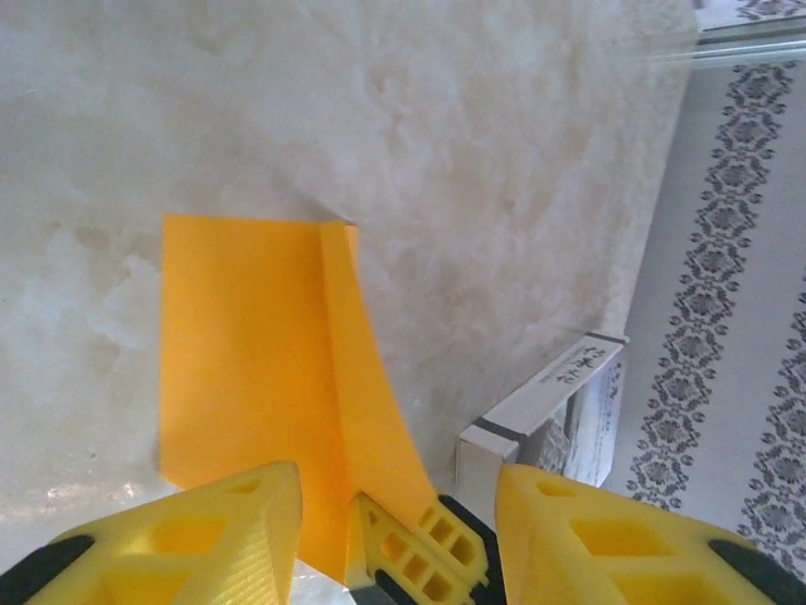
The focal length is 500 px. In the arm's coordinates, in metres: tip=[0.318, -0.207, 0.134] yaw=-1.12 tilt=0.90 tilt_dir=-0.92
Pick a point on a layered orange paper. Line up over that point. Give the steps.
Layered orange paper: pixel (272, 374)
Where the gripper would land: (119, 340)
Error right in the image ≈ 0.057 m
Error up in the image ≈ -0.032 m
Image right, in the arm's axes = (cos(yaw), sin(yaw)) = (cos(-1.12), sin(-1.12)) = (0.436, -0.900)
Image up, in the arm's axes = (-sin(yaw), cos(yaw)) = (0.900, 0.436)
Move = error right × image right + error up × image up = 0.057 × (0.436, -0.900) + (-0.032) × (0.900, 0.436) = (-0.004, -0.065) m
Goal = tip + move = (0.318, -0.207) + (-0.004, -0.065) = (0.314, -0.272) m
Distance to move = √((-0.004)² + (-0.065)²) = 0.065 m
Lined up already (within 0.02 m)? 0.065 ≥ 0.02, so no
